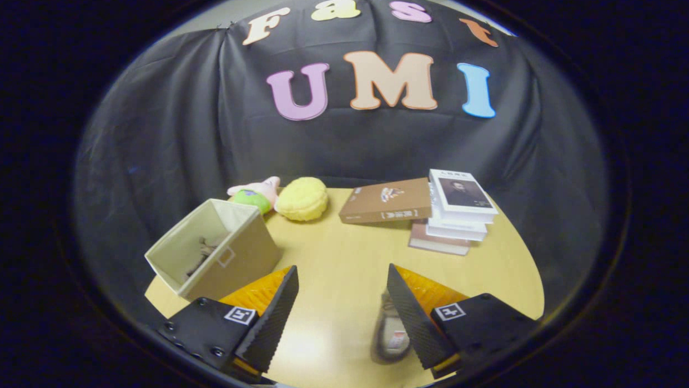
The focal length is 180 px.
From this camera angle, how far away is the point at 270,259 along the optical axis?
0.390 m

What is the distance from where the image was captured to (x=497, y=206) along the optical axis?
1.659 feet

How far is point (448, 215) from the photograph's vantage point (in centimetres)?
37.7

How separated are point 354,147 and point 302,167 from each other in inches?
11.20

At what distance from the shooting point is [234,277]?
10.54 inches

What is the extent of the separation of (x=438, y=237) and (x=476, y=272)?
0.147m

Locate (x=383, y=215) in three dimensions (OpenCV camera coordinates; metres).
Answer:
(0.101, 0.065, 0.465)

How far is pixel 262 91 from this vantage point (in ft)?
2.256

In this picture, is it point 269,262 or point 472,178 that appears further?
point 472,178

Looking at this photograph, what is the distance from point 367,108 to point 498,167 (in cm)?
67.4

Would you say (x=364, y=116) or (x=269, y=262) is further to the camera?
(x=364, y=116)

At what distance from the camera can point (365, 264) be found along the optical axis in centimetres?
39.7

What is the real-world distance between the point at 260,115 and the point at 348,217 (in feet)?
2.346

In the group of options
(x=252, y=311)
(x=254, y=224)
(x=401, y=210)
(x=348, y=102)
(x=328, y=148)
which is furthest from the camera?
(x=328, y=148)

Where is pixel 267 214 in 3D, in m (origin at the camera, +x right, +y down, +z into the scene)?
(-0.268, 0.079, 0.589)

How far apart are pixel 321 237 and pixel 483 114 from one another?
0.832 m

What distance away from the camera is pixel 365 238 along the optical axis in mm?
471

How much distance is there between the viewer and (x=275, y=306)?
0.079 m

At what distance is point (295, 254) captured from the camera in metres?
0.441

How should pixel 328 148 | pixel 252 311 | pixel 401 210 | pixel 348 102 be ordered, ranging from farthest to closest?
1. pixel 328 148
2. pixel 348 102
3. pixel 401 210
4. pixel 252 311

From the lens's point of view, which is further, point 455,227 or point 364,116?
point 364,116

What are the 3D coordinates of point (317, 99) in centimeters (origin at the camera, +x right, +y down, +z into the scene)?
(-11.4, -46.3, 67.8)

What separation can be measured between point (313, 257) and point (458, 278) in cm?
35.8
